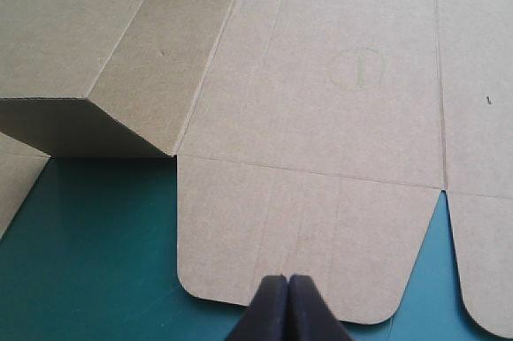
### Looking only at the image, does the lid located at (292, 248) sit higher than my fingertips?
Yes.

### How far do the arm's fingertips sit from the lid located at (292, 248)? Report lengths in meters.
Right now, the lid located at (292, 248) is 0.146 m from the gripper tips.

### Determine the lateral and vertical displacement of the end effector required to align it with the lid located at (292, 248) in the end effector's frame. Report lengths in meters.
The sideways and vertical offset from the gripper's axis to the lid located at (292, 248) is 0.005 m to the right and 0.055 m down.

